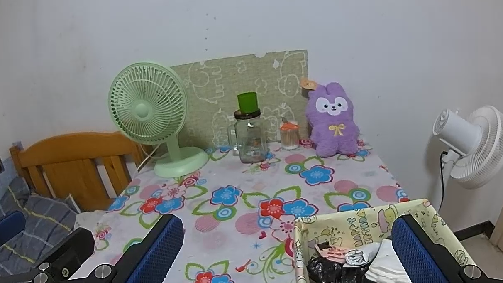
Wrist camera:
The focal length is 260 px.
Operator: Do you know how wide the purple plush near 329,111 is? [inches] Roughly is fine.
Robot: Looks like 5 inches.
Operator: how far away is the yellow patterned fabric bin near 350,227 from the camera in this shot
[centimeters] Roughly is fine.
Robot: The yellow patterned fabric bin near 350,227 sits about 33 centimeters away.
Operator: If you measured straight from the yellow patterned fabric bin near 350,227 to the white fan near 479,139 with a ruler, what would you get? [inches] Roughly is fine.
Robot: It's about 24 inches.
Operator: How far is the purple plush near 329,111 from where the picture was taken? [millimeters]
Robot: Roughly 694 millimeters from the viewpoint.
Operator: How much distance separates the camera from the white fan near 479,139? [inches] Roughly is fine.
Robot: The depth is 25 inches.
